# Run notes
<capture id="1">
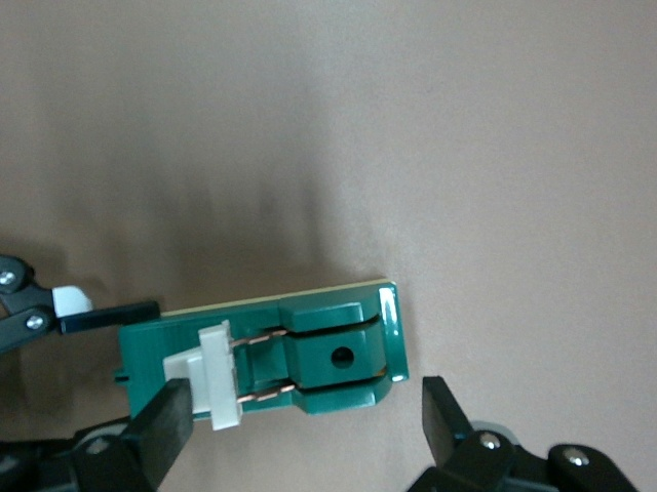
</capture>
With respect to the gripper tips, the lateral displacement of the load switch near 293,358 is 0.4 cm left.
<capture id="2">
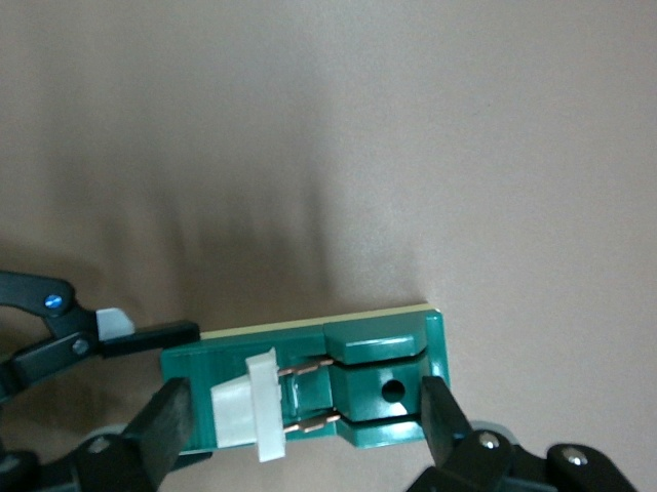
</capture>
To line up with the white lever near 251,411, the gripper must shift left.
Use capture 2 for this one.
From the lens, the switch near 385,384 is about 15.2 cm away.
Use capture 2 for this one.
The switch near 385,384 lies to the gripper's right.
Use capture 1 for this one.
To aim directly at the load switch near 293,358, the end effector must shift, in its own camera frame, up.
